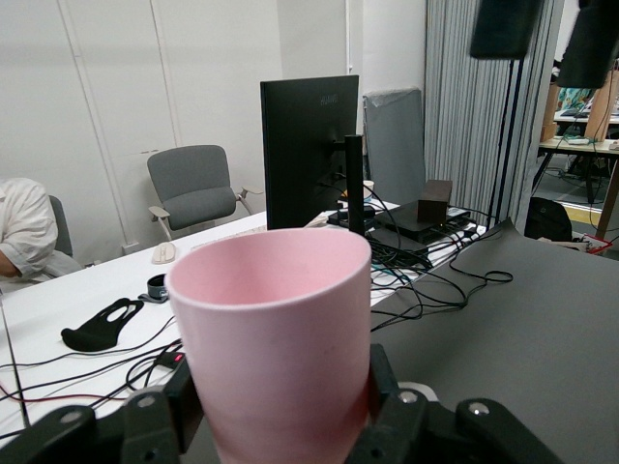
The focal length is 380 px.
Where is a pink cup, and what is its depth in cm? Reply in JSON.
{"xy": [272, 304], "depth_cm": 9.2}
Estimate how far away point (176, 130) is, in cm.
218.3
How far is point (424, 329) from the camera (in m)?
0.721
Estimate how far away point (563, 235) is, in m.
2.295
